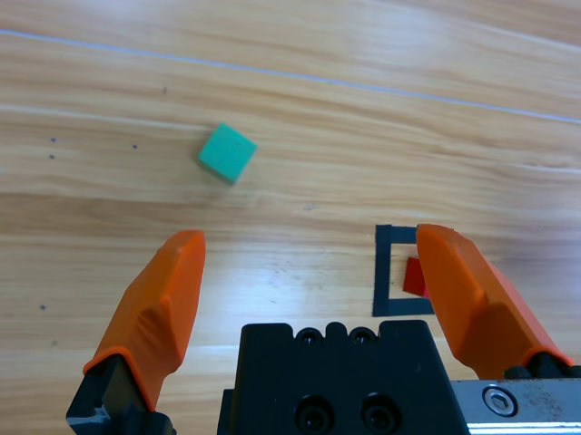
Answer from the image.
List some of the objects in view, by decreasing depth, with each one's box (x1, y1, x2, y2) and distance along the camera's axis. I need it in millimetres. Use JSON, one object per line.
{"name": "red cube", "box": [403, 257, 429, 299], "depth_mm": 407}
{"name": "green cube", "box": [198, 124, 257, 183], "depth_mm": 322}

